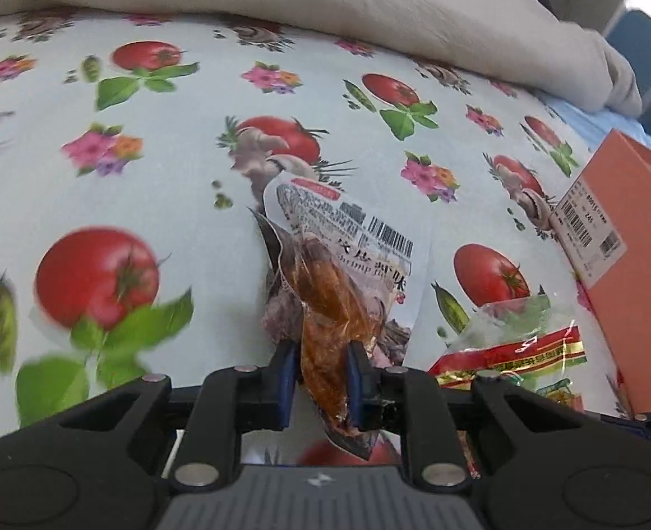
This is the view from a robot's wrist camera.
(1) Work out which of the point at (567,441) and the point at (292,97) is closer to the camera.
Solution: The point at (567,441)
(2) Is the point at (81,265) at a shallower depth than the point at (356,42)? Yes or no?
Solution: Yes
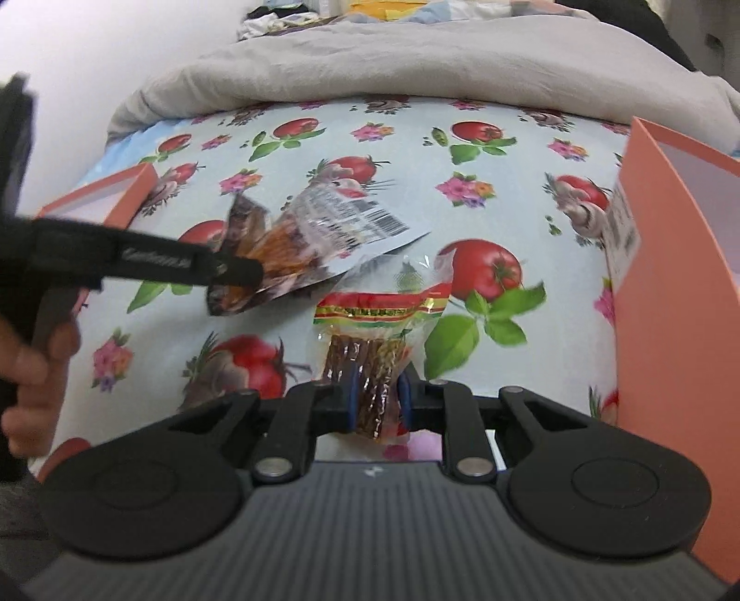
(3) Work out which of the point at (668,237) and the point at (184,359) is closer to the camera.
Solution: The point at (668,237)
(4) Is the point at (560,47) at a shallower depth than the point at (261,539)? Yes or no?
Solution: No
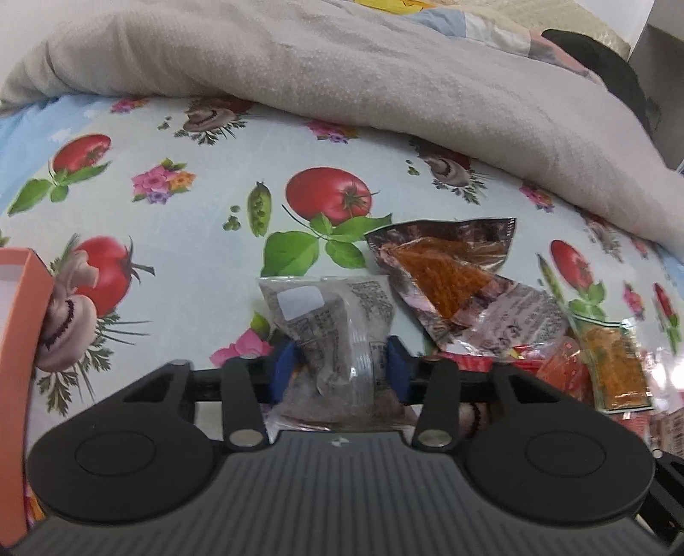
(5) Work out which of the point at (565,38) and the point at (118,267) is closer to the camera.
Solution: The point at (118,267)
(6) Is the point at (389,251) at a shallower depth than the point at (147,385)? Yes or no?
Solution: No
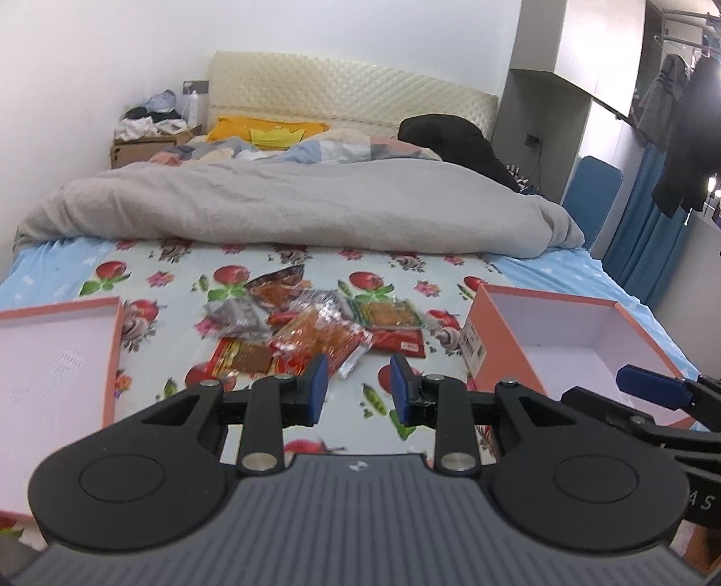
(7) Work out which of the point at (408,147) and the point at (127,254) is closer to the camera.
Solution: The point at (127,254)
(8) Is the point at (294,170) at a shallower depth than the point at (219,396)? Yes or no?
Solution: No
